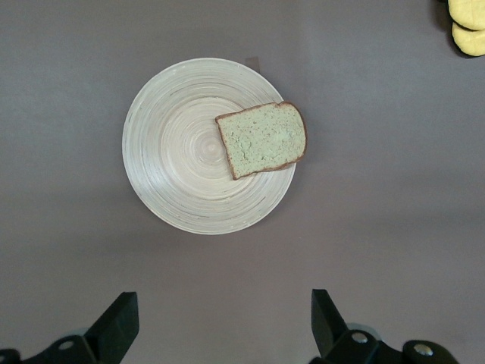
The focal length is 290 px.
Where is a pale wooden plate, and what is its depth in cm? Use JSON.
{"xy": [182, 151], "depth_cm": 53.3}
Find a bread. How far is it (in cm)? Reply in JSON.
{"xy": [262, 139], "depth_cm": 49.6}
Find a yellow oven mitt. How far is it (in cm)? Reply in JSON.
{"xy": [467, 26], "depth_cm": 48.4}
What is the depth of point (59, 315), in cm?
59.1
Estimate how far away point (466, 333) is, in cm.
61.2
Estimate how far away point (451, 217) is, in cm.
56.8
